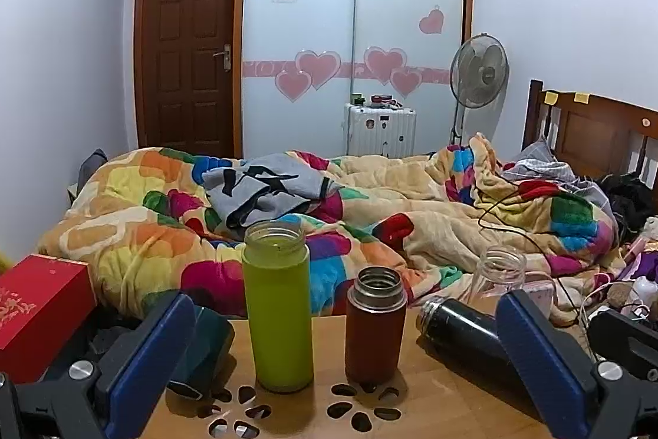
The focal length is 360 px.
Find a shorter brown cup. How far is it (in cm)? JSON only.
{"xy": [375, 326], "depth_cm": 33.0}
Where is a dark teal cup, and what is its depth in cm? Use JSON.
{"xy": [204, 355], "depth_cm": 32.1}
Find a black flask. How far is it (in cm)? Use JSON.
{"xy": [469, 343], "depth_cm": 36.6}
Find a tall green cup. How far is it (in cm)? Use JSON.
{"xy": [278, 308], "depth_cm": 30.7}
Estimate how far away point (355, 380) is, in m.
0.36
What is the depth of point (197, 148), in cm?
276.5
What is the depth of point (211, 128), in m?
2.73
